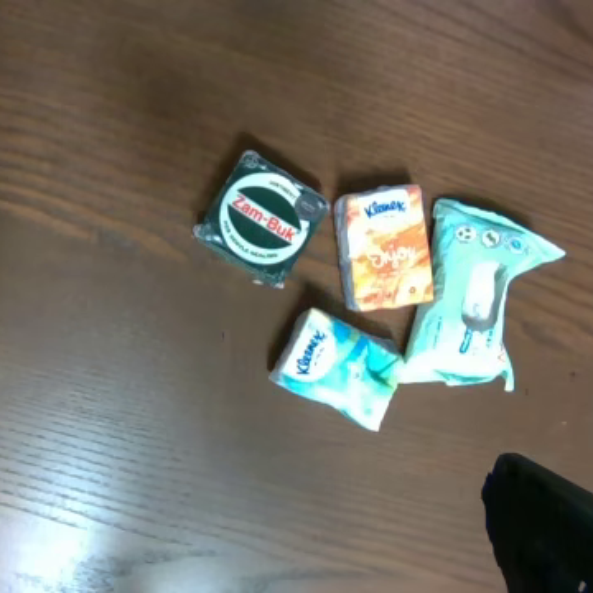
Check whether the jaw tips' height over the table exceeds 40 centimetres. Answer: Nope
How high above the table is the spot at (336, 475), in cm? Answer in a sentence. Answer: It's 0.0 centimetres up.
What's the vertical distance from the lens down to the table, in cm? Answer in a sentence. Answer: The camera is at 34.2 centimetres.
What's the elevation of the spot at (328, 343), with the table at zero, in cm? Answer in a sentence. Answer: Its height is 3.2 centimetres.
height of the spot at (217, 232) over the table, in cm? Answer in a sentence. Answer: Its height is 2.3 centimetres.
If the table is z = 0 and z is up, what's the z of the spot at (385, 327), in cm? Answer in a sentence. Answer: Its height is 0.0 centimetres.
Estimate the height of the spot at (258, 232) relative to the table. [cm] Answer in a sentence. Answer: Its height is 2.4 centimetres.
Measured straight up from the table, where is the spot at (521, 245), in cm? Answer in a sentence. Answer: It's 3.5 centimetres up.
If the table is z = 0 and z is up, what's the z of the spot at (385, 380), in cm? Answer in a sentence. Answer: It's 3.0 centimetres up.
